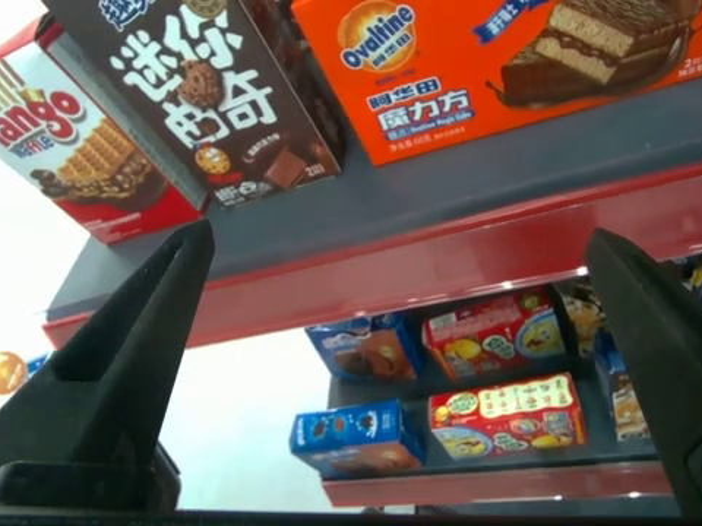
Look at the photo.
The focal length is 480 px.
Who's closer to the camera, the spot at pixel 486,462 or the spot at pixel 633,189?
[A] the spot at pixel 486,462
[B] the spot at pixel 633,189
[B] the spot at pixel 633,189
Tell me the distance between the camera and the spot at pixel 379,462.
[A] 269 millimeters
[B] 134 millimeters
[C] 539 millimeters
[C] 539 millimeters
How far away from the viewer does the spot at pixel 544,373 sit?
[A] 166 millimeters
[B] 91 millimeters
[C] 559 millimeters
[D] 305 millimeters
[C] 559 millimeters
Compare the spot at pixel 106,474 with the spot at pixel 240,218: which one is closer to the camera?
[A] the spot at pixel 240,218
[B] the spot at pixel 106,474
[B] the spot at pixel 106,474
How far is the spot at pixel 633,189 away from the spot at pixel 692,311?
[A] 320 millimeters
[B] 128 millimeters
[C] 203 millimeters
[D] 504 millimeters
[B] 128 millimeters
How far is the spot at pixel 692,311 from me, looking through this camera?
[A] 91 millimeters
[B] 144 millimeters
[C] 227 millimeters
[A] 91 millimeters
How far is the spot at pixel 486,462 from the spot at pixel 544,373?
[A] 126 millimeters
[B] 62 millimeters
[A] 126 millimeters
